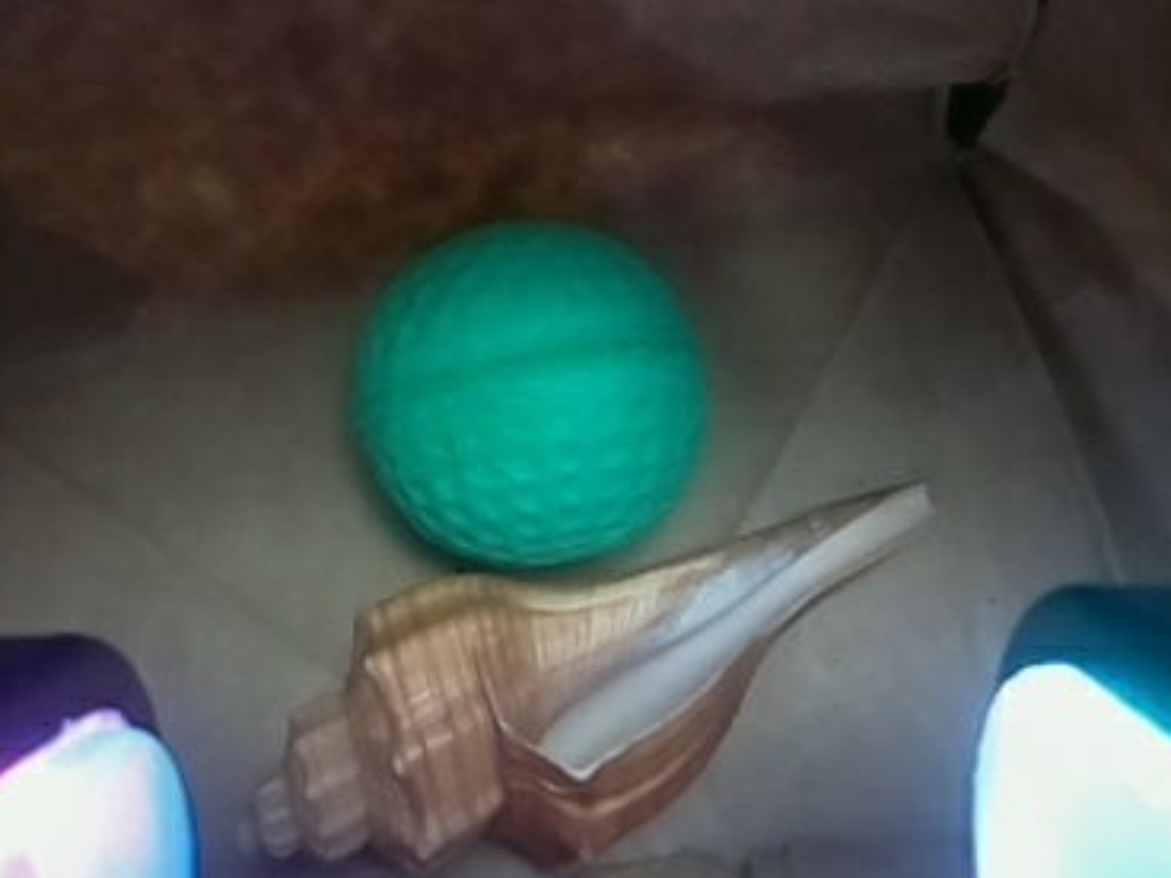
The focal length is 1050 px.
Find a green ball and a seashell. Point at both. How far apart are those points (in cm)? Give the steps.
Green ball: at (532, 392), depth ~ 10.8 cm
Seashell: at (580, 707), depth ~ 10.5 cm
Offset in the image plane ~ 3.2 cm
Depth offset = 10.8 - 10.5 = 0.3 cm
Straight-line distance = sqrt(offset in the image plane**2 + depth offset**2) = sqrt(3.2**2 + 0.3**2) = 3.2 cm
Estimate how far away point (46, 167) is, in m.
0.136
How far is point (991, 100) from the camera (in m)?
0.136
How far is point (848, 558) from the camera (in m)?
0.130
